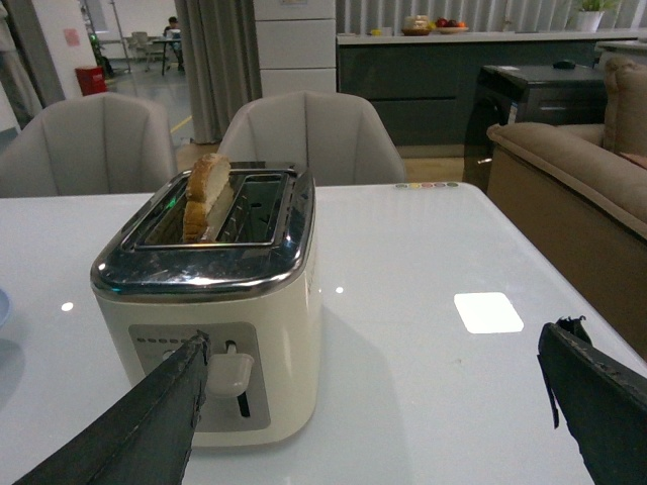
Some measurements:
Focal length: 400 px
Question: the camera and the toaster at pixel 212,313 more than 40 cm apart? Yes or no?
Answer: No

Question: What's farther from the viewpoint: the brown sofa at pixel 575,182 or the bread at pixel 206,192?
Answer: the brown sofa

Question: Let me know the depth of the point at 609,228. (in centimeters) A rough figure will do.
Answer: 107 cm or so.

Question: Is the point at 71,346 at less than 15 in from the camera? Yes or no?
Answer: No

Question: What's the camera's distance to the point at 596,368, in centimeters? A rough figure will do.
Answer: About 8 cm.

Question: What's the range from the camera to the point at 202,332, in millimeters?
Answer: About 255 mm from the camera.

